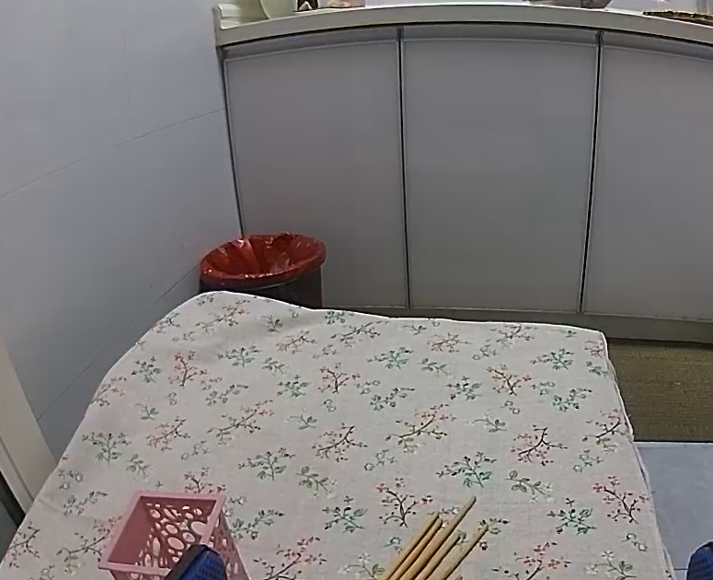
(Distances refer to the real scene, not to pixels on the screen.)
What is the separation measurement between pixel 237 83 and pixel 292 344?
0.748 m

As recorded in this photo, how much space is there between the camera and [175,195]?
108.8 cm

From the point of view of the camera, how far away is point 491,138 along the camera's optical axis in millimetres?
1148

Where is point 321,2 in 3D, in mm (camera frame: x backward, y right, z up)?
(-1557, -138, 869)

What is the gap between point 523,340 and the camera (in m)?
0.711

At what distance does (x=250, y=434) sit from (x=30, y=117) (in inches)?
21.66

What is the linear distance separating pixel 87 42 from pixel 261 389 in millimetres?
628

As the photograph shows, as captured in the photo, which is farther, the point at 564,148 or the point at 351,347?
the point at 564,148

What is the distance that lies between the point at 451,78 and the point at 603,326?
2.211ft

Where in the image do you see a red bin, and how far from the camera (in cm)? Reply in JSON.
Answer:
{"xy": [263, 258], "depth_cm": 126.0}

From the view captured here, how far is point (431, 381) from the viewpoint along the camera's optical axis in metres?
0.648

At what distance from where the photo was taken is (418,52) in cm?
111.2

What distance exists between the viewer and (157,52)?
0.972 m

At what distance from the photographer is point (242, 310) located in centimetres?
81.0

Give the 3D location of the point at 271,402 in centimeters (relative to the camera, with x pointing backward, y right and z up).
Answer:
(-64.8, -10.0, -12.8)

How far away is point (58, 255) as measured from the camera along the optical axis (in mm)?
772

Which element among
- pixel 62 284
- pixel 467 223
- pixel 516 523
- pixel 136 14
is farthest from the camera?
pixel 467 223

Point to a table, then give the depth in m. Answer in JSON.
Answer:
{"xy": [369, 391], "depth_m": 0.645}

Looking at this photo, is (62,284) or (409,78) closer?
(62,284)
